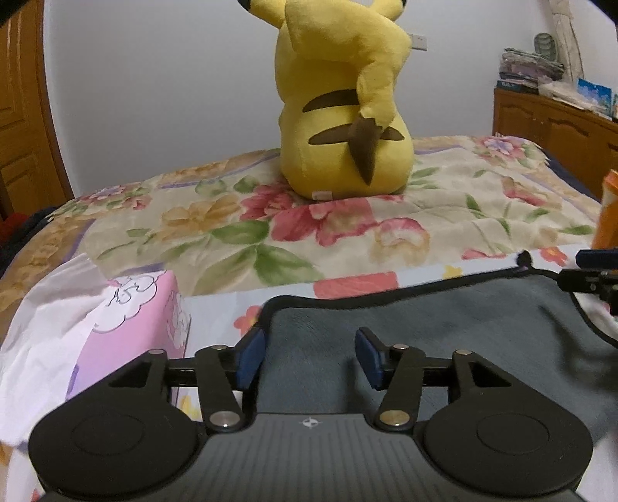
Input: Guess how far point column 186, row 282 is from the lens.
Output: Estimated at 31.2cm.
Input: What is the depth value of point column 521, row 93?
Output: Close to 106.1cm.
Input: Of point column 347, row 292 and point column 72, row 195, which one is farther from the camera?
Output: I'd go with point column 72, row 195.
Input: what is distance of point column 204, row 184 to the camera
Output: The depth is 57.2cm.
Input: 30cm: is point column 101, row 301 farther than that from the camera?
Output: no
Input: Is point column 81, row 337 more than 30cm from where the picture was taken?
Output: no
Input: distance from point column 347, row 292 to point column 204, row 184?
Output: 46.5cm or so.
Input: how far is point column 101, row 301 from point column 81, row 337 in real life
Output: approx 3.4cm
